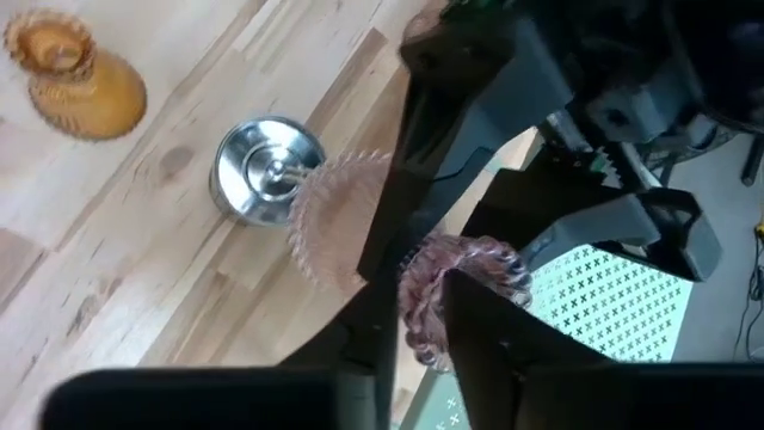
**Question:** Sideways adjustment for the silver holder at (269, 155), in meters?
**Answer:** left 0.091 m

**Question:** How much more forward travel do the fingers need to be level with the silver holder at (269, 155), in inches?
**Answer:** 6.3 in

